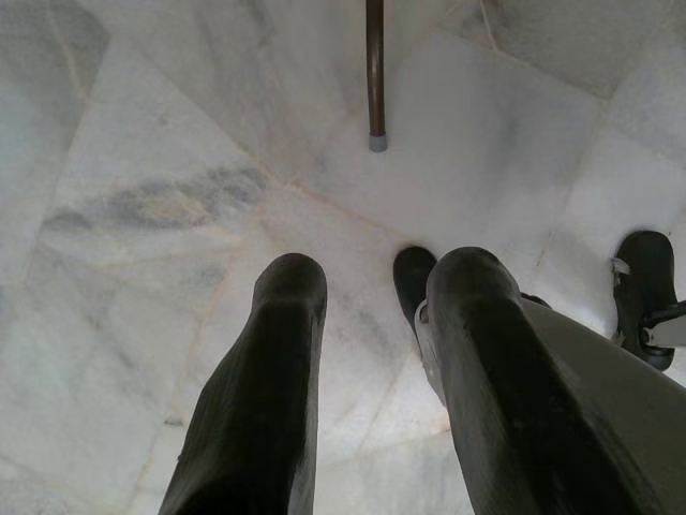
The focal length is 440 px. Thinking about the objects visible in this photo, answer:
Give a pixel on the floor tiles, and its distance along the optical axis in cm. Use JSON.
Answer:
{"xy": [150, 184], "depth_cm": 59.7}

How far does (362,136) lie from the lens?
0.56m

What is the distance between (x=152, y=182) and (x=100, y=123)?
10.7 centimetres

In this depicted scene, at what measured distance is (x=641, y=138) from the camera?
0.54 m

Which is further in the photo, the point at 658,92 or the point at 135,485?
the point at 135,485

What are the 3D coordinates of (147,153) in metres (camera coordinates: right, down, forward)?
(-0.271, -0.139, 0.593)

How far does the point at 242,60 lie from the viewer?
1.869 feet

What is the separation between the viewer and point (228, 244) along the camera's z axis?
594 mm

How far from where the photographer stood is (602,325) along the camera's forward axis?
563 mm

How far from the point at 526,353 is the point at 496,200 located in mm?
528

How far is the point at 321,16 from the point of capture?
55.5cm

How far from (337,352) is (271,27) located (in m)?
0.43

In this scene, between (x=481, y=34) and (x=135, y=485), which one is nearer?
(x=481, y=34)

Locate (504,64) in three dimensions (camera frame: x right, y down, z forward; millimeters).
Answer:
(197, -238, 544)

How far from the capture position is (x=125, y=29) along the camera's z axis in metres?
0.58

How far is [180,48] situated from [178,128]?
0.337 feet

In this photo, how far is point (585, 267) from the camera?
0.56 meters

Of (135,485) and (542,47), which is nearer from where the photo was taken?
(542,47)
